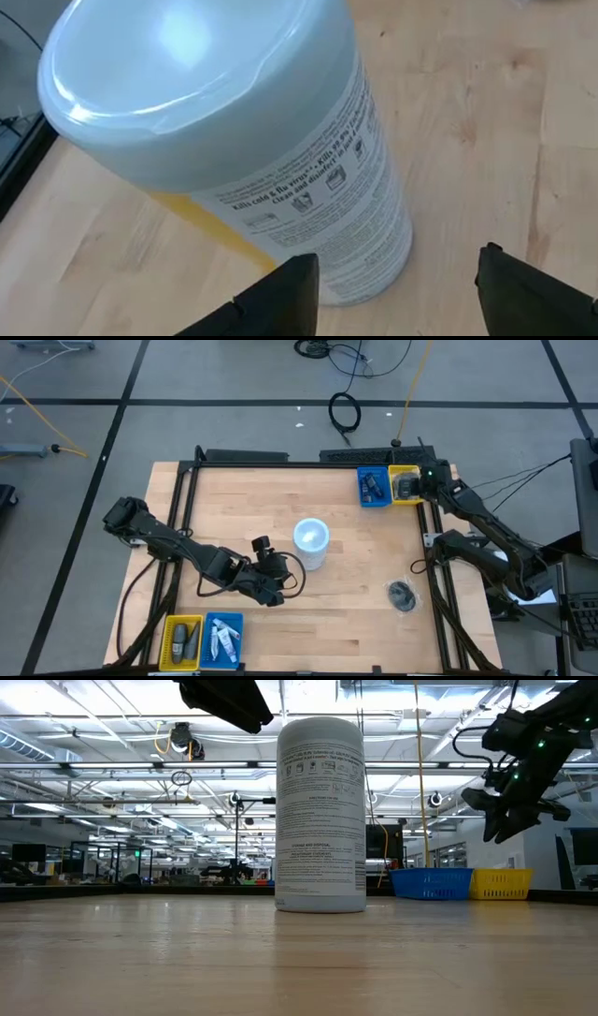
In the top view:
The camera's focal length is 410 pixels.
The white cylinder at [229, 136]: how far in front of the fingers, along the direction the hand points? 0.8 inches
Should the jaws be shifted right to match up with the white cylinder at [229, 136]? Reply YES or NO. NO
